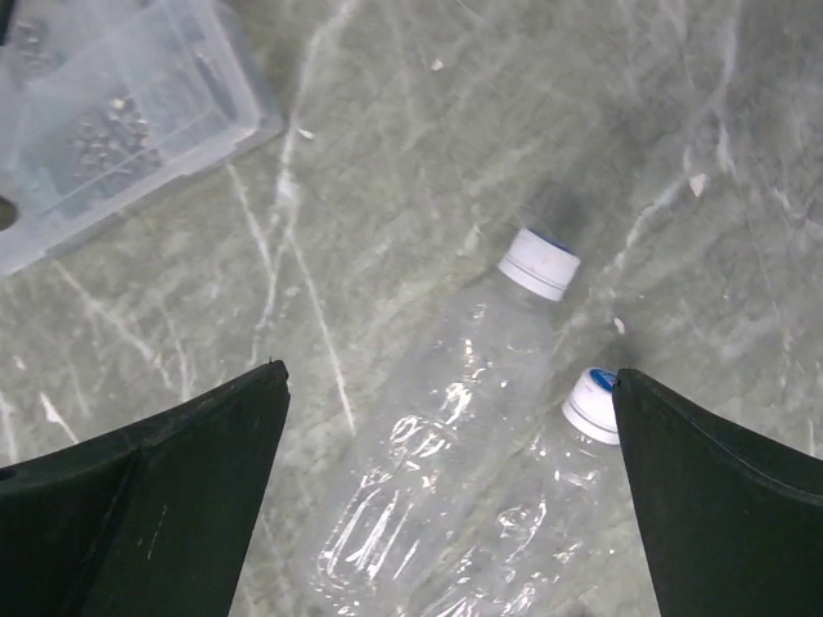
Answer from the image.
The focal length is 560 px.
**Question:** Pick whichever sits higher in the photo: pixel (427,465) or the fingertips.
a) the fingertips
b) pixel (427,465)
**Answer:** a) the fingertips

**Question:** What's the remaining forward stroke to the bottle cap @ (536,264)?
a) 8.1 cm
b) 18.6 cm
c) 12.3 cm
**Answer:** a) 8.1 cm

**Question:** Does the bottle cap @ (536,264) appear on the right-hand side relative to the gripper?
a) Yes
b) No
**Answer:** a) Yes

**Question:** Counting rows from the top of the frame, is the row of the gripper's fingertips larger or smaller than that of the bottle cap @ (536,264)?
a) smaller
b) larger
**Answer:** b) larger

